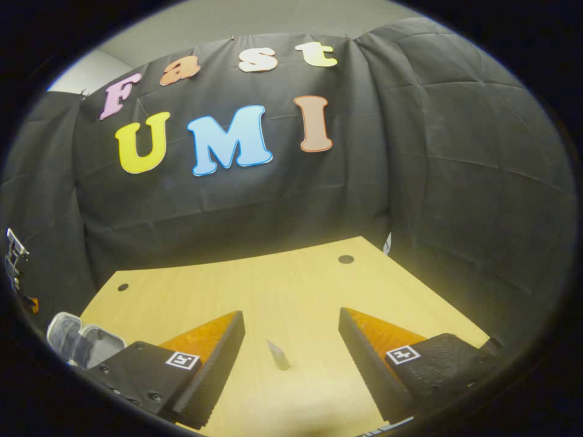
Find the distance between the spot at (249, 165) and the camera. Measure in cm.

77.3 centimetres.

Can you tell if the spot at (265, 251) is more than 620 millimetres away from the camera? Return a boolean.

True

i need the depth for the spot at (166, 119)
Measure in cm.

64.4 centimetres.

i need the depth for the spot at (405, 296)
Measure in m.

0.405 metres.

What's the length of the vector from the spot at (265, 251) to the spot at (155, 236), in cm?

53.5 centimetres.

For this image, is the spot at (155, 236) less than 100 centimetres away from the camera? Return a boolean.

True

